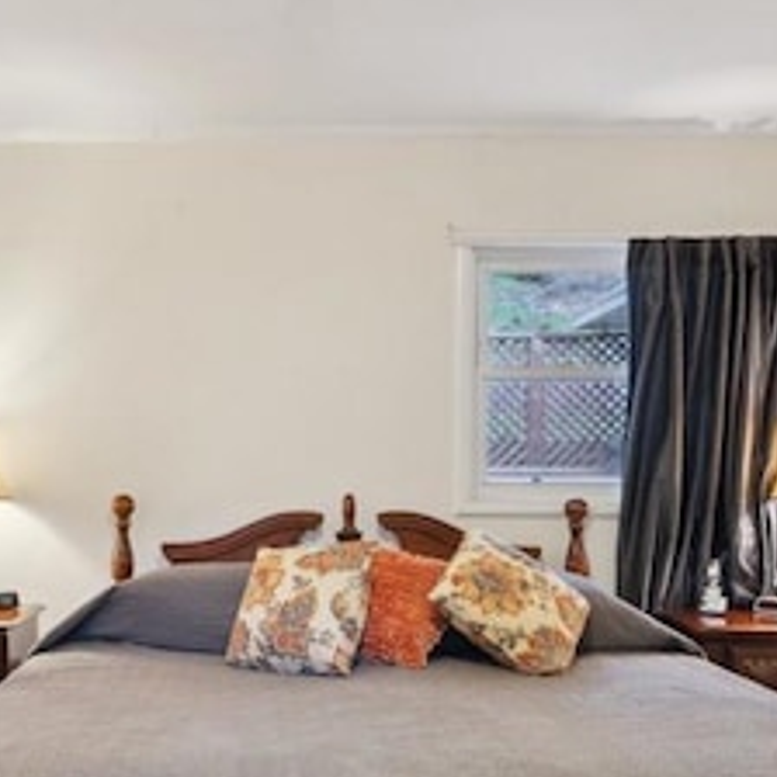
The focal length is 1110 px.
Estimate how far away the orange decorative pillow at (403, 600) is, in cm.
298.6
